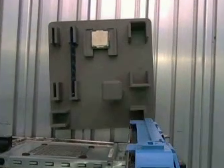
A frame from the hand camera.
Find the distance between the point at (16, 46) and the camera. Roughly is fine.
The point at (16, 46) is at a depth of 56 cm.
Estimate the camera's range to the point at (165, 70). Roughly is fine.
Looking through the camera, the point at (165, 70) is about 53 cm away.
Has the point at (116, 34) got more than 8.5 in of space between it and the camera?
yep
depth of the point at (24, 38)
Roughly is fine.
The point at (24, 38) has a depth from the camera of 56 cm.
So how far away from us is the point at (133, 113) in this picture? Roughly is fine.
In this image, the depth of the point at (133, 113) is roughly 50 cm.
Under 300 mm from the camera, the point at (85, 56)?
nope
